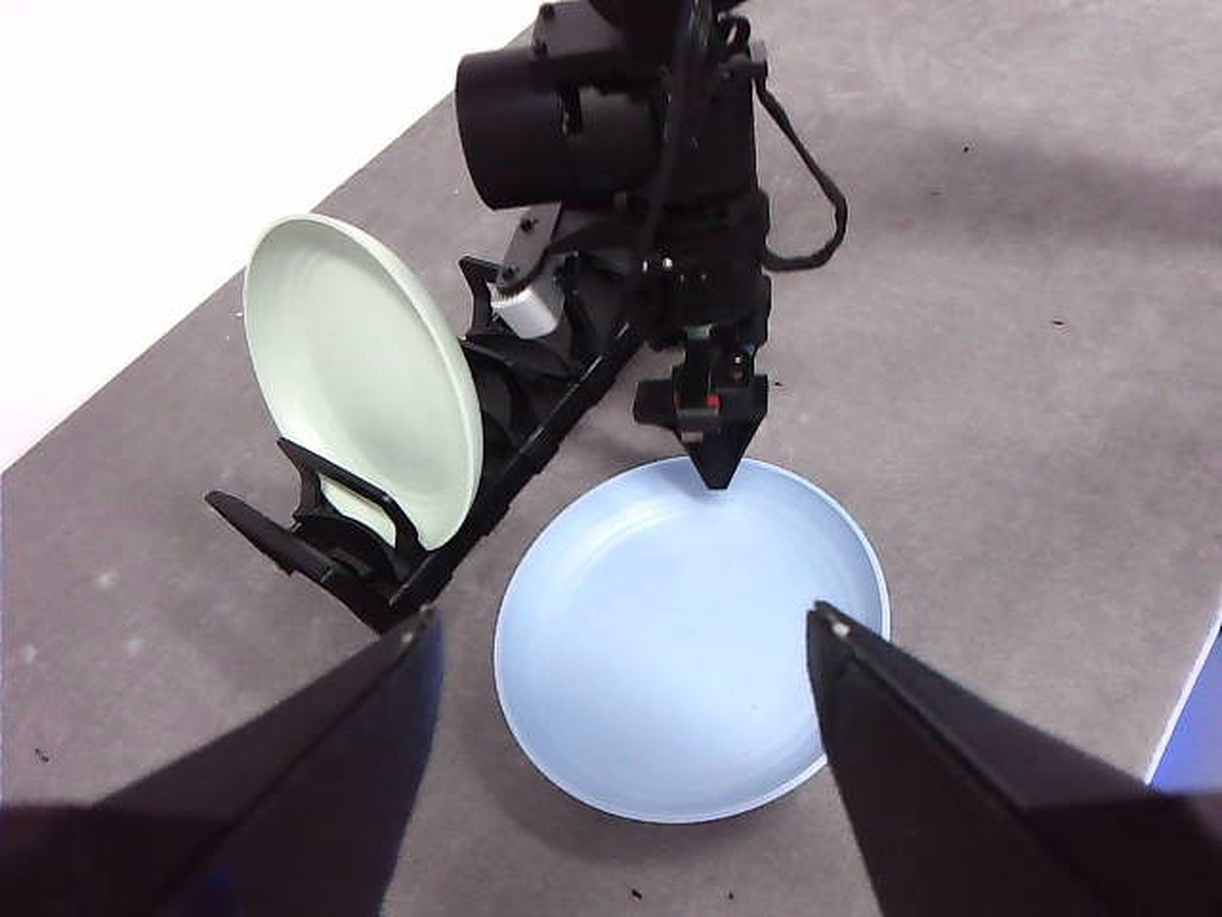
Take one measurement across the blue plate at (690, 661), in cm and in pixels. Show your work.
Real span ≈ 19.5 cm
Opposite edges: (598, 808), (771, 466)
Span in pixels = √((771 - 598)² + (808 - 466)²) = 383 px
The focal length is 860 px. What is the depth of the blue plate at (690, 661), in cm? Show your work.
Depth = focal length × real span / span in pixels = 860 × 19.5 / 383 = 43.8 cm
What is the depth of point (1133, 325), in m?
0.49
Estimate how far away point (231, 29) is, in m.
0.72
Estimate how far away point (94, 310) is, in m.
0.72
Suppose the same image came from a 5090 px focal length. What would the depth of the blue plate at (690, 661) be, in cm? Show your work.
Depth = focal length × real span / span in pixels = 5090 × 19.5 / 383 = 259.2 cm
